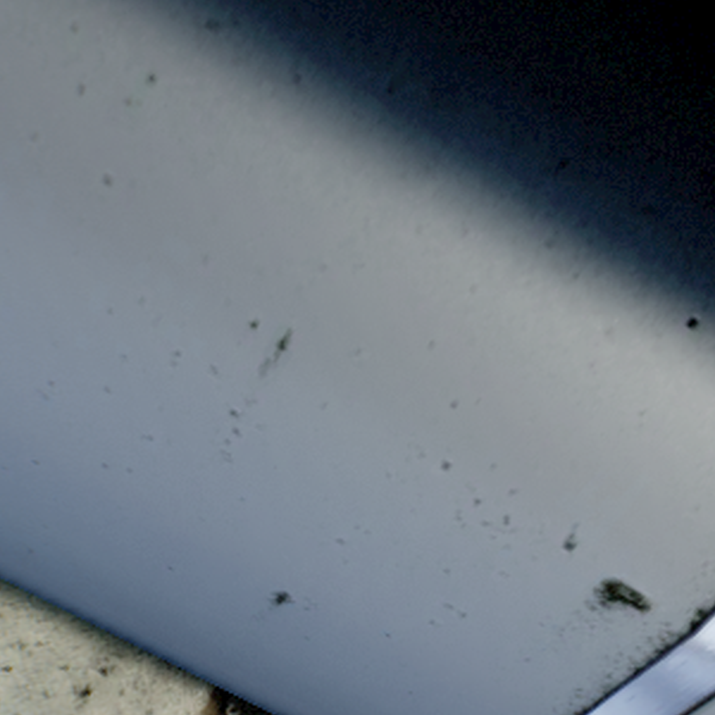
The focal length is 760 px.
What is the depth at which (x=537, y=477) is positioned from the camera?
111 centimetres

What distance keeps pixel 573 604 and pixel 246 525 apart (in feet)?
1.81

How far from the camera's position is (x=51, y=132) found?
3.47ft

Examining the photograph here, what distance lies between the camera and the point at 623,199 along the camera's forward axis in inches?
38.3

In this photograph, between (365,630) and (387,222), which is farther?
(365,630)

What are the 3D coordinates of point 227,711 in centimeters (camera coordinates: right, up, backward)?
(-45, -129, -290)

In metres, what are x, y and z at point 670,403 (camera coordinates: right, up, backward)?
(0.44, -0.07, -1.02)

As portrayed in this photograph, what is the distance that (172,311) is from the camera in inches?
44.2

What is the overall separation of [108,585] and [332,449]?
28.9 inches

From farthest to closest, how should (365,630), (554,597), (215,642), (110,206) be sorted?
(215,642) > (365,630) > (554,597) > (110,206)

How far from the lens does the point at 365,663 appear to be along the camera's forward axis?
148cm

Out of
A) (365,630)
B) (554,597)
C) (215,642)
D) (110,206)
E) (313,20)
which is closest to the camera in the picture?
(313,20)

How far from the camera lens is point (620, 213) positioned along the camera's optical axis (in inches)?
38.5

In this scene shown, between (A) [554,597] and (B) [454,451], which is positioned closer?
(B) [454,451]

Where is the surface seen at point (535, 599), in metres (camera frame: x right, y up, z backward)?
(0.29, -0.40, -1.22)

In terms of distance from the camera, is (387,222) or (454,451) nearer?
(387,222)

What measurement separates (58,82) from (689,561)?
1105 mm

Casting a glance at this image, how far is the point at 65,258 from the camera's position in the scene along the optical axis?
113 centimetres

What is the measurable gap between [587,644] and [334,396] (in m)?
0.61

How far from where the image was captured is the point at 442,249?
1.01m

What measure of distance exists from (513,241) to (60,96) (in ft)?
1.99

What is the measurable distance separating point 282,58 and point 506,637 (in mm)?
974

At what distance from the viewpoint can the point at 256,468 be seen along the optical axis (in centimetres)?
123
